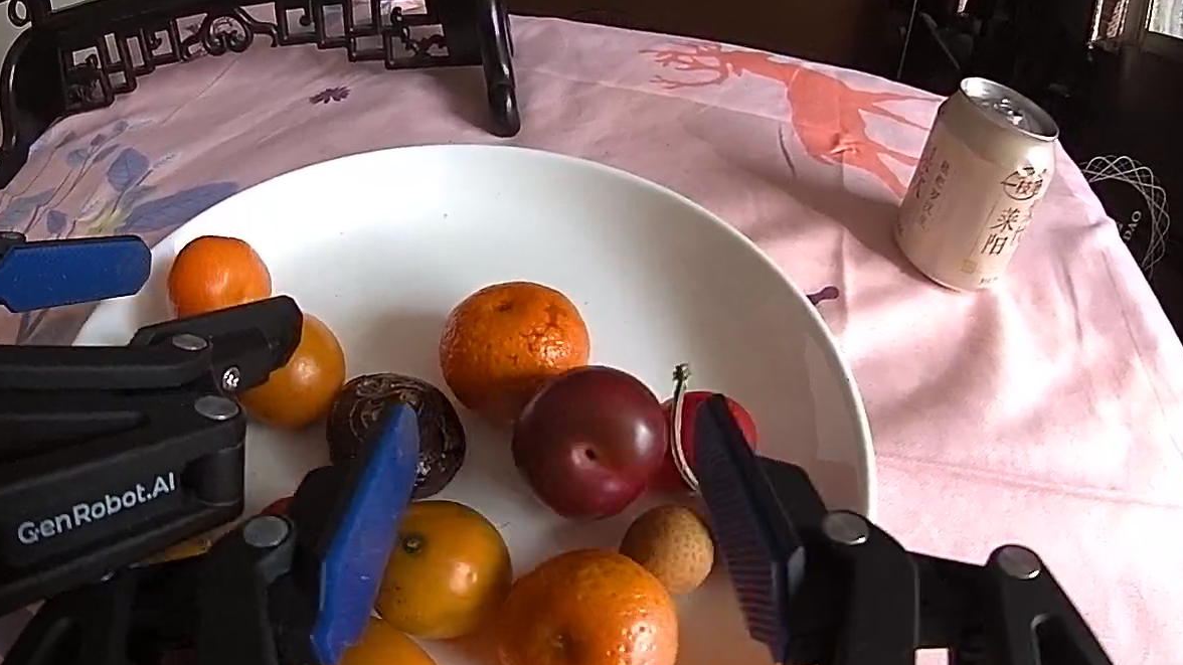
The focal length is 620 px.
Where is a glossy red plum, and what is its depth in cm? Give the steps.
Location: (590, 443)
Endpoints: (537, 496), (647, 386)
Size in pixels = √((647 − 537)² + (496 − 386)²) = 156 px
Real size ≈ 3.9 cm
Depth = focal length × real size ÷ size in pixels = 620 × 3.9 ÷ 156 = 15.5 cm
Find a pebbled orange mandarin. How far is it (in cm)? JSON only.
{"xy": [588, 634], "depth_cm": 10.9}
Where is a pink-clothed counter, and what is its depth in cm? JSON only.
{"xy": [1021, 402], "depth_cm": 19.5}
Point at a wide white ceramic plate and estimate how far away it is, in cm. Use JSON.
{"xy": [810, 342], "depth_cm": 18.6}
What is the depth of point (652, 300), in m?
0.228
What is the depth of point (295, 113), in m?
0.362
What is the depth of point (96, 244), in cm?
14.2
